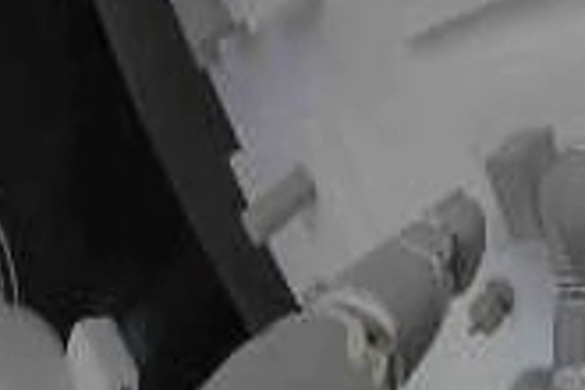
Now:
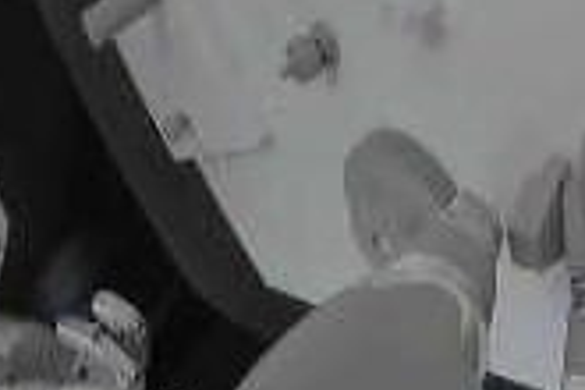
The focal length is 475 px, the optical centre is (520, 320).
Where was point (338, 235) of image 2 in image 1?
out of view
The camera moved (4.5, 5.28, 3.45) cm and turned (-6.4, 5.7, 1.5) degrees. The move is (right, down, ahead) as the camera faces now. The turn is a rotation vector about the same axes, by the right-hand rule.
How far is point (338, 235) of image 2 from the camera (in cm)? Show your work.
Match in image 1: out of view, so can't triangulate
Depth ≈ 23.9 cm
